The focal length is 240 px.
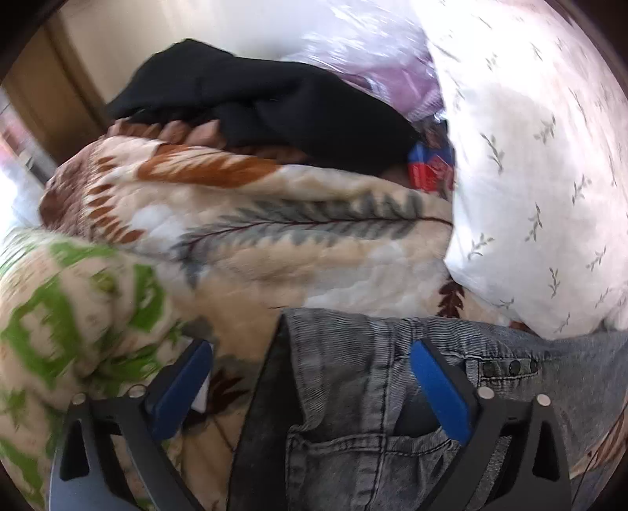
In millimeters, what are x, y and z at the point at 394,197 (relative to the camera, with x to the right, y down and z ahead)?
(66, -56, 174)

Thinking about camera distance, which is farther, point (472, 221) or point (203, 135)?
point (203, 135)

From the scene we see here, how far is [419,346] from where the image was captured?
9.6cm

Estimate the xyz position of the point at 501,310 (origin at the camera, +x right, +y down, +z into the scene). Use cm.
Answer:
(15.7, 3.3, 15.0)

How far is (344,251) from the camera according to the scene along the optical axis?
0.173 meters

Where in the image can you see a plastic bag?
(373,51)

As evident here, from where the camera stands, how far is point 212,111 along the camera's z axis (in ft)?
0.532

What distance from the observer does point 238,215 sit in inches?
6.87

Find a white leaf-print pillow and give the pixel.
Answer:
(542, 165)

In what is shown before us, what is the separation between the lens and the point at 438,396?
7.5cm

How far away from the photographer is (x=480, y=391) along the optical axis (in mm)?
61

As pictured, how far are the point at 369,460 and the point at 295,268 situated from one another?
141 mm

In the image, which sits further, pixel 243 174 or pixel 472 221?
pixel 243 174

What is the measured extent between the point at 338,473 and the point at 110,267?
0.570 feet

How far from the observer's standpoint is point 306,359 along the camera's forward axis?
128mm

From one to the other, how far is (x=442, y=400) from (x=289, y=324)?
0.090 metres

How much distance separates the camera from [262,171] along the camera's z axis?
0.161m

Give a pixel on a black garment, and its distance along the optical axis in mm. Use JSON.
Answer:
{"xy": [267, 98], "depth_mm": 148}

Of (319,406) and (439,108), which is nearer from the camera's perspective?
(319,406)

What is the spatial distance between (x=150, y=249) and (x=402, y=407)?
0.732 feet
